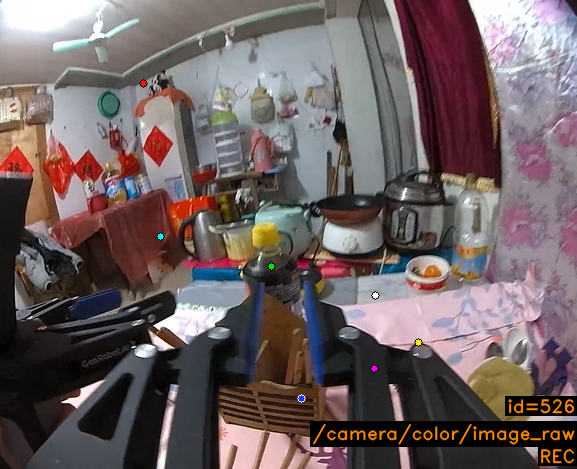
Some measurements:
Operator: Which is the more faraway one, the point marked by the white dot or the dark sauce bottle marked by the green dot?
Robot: the point marked by the white dot
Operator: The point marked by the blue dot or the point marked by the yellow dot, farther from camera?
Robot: the point marked by the yellow dot
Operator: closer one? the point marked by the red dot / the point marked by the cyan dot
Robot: the point marked by the cyan dot
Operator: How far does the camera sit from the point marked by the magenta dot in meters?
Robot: roughly 0.068 metres
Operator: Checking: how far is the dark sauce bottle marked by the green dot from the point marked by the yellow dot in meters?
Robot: roughly 0.319 metres
